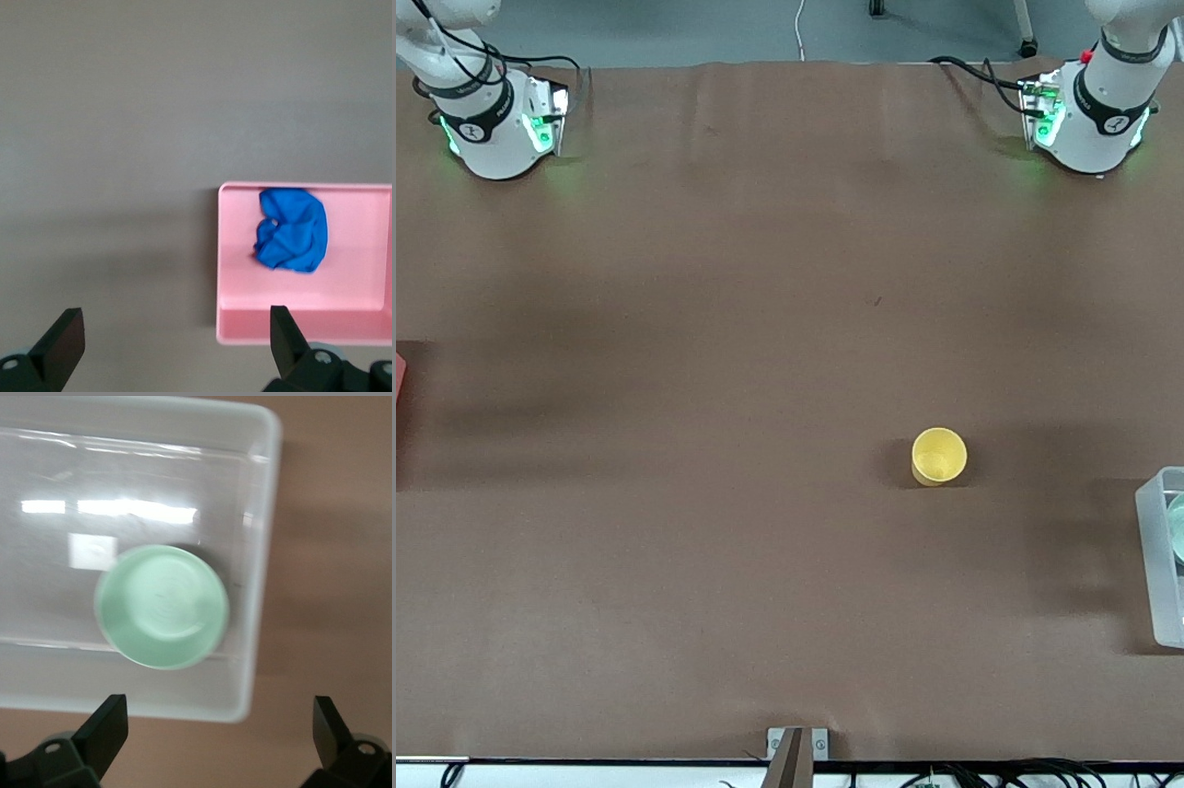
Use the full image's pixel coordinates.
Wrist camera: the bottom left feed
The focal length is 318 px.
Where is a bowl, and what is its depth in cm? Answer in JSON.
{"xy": [163, 607], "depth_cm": 34.1}
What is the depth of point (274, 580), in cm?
33.9
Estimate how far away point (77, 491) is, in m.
0.308
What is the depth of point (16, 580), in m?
0.326
